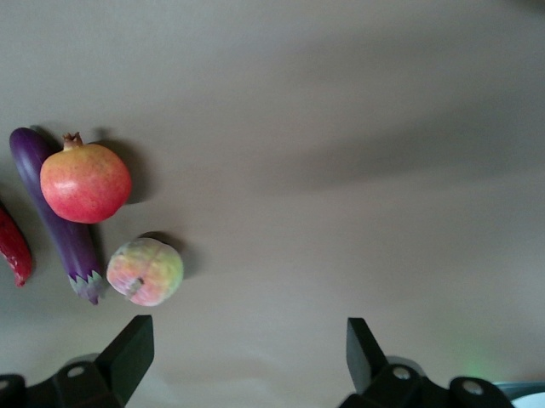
Query: Compute the depth of the pomegranate-like fruit near (145, 271) in camera coordinates. Answer in cm. Digits only.
Result: 34.8
Query: Please work out how wide the pomegranate-like fruit near (145, 271) is. Answer in cm. Digits only.
Result: 7.8
